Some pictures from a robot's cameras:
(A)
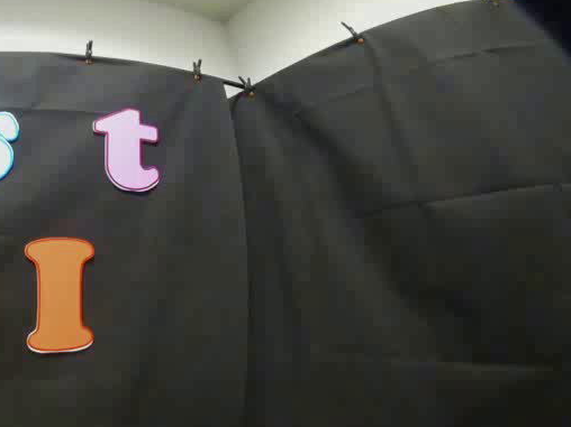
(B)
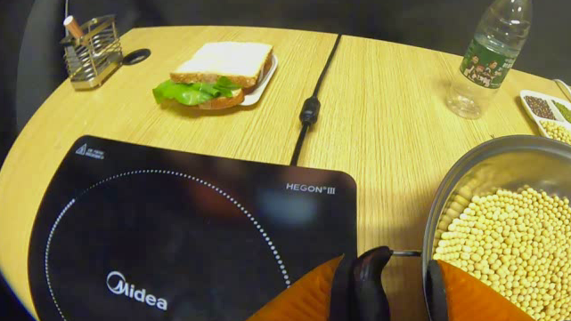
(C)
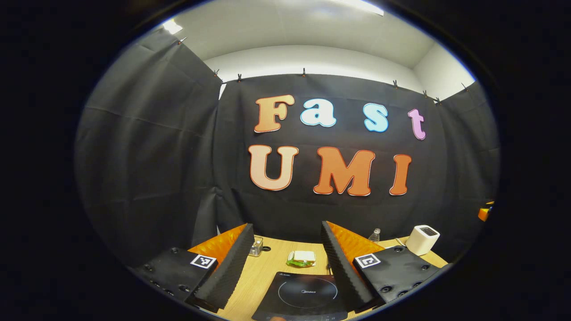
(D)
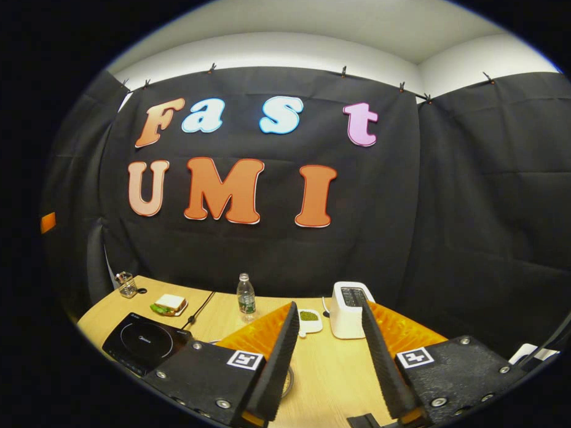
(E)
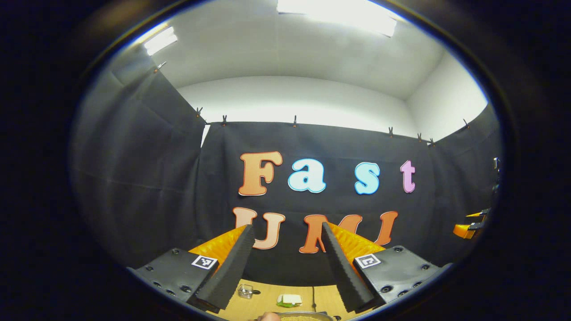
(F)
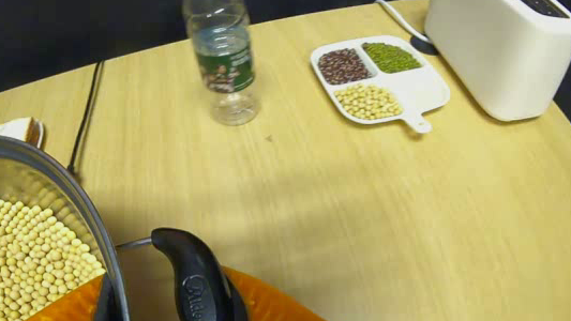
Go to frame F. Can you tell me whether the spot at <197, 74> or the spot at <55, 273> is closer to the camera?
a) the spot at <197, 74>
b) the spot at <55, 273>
b) the spot at <55, 273>
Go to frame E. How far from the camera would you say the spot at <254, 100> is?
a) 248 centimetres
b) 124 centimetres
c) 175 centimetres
b) 124 centimetres
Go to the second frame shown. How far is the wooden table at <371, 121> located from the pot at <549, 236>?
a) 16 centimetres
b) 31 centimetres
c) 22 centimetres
c) 22 centimetres
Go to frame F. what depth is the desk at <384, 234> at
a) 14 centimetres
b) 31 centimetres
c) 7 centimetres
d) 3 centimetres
b) 31 centimetres
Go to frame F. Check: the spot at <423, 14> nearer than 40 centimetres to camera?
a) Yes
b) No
b) No
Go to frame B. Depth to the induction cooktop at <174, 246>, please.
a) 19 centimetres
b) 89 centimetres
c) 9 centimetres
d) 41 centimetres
a) 19 centimetres
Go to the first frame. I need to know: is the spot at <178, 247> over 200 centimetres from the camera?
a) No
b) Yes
a) No
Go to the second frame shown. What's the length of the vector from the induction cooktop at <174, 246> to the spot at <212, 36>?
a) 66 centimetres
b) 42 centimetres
b) 42 centimetres
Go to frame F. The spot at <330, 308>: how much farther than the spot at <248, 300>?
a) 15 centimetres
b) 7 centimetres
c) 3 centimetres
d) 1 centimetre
a) 15 centimetres
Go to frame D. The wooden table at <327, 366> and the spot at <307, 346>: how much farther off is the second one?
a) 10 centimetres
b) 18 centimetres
a) 10 centimetres
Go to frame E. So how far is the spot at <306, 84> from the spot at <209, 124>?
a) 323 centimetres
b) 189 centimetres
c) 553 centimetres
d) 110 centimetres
d) 110 centimetres
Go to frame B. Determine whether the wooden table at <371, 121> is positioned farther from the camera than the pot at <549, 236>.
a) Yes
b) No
a) Yes
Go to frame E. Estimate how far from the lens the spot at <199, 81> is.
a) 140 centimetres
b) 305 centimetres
a) 140 centimetres
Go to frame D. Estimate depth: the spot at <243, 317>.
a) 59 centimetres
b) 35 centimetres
a) 59 centimetres
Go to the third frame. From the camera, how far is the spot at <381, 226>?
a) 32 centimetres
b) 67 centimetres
b) 67 centimetres
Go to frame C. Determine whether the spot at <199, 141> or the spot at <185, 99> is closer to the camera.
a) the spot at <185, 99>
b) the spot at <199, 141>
a) the spot at <185, 99>
